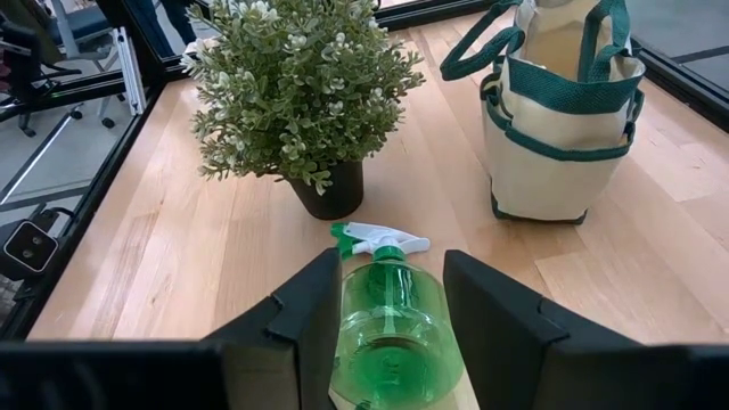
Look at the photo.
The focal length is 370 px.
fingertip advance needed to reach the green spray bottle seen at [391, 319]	2.8 inches
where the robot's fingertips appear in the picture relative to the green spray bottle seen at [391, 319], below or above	above
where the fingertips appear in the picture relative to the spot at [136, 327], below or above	above
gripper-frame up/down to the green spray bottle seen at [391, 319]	2.9 inches down
